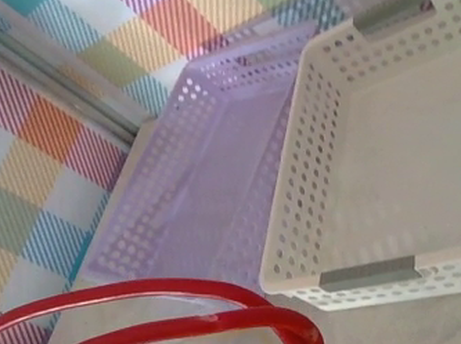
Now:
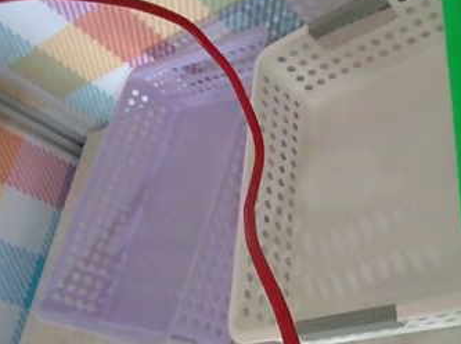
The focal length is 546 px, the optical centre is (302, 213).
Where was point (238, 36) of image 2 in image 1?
[288, 30]
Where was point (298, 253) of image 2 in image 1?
[329, 226]
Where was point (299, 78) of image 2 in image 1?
[342, 68]
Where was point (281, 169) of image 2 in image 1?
[319, 148]
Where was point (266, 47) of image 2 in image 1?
[313, 38]
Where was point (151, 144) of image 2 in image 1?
[200, 130]
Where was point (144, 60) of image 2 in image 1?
[200, 52]
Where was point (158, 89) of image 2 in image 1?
[210, 80]
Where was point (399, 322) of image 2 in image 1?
[417, 272]
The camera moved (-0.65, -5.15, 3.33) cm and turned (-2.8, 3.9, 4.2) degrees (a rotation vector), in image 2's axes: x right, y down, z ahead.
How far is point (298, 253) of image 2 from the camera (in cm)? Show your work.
Match in image 1: (329, 226)
Lens distortion: small
Without the rotation = (329, 226) rotated by (2.8, -3.9, -4.2) degrees = (292, 199)
Parallax in y = 199 - 253 = -54 px
Pixels from centre = 199 - 213 = -14 px
Depth = (focal length · move down - pixels from centre · move ahead) / parallax = (546 · (-5.15) - (-14) · 3.33) / (-54) = (-2811.9 - (-46.62)) / (-54) = -2765.28 / (-54) = 51.2 cm
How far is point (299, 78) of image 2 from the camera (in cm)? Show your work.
Match in image 1: (342, 68)
Lens distortion: small
Without the rotation = (342, 68) rotated by (2.8, -3.9, -4.2) degrees = (293, 38)
Parallax in y = 38 - 78 = -40 px
Pixels from centre = 38 - 213 = -175 px
Depth = (focal length · move down - pixels from centre · move ahead) / parallax = (546 · (-5.15) - (-175) · 3.33) / (-40) = (-2811.9 - (-582.75)) / (-40) = -2229.15 / (-40) = 55.7 cm
